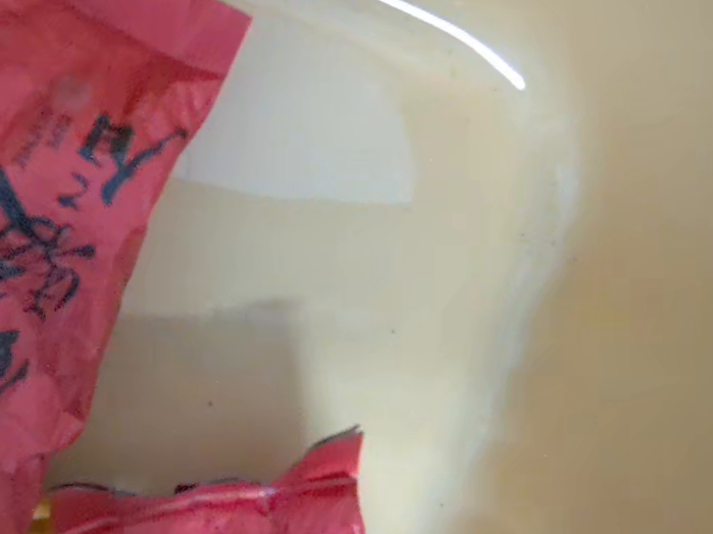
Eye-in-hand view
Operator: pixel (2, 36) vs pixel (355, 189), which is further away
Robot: pixel (355, 189)
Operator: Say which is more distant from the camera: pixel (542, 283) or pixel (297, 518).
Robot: pixel (542, 283)
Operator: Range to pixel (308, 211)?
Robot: 13.6 cm
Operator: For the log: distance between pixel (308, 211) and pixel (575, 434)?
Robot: 6.0 cm
